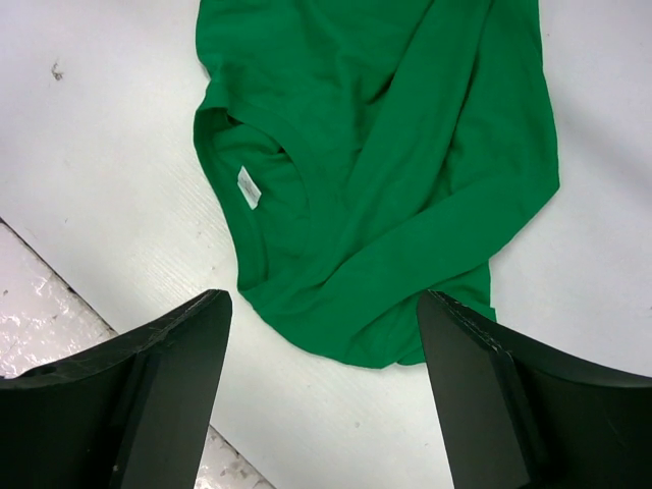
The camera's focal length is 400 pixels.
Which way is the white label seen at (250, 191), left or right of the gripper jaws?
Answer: left
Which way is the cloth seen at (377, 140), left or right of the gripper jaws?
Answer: right
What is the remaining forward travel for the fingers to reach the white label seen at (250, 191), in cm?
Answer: 19.1
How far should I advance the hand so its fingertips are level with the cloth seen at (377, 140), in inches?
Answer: 8.3
